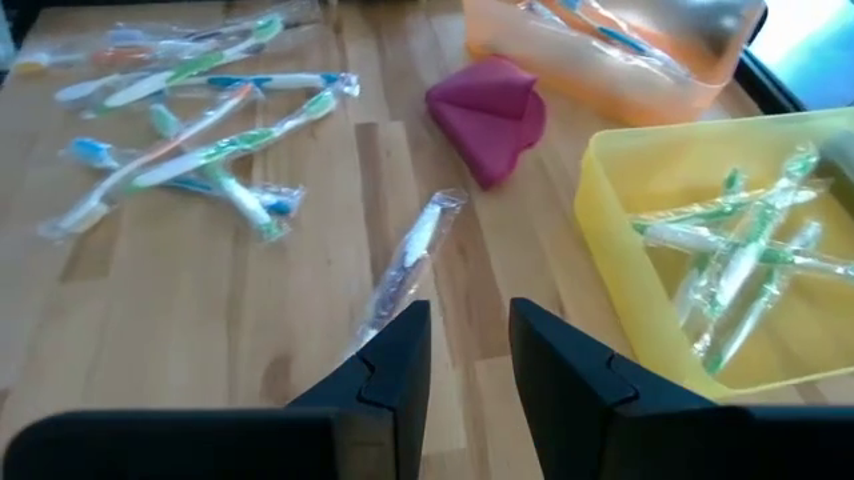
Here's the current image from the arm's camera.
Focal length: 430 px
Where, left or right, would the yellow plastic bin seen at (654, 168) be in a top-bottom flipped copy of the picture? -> Right
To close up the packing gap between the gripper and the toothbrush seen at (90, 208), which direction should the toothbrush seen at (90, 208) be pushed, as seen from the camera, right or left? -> Right
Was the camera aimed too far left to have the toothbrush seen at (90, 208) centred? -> No
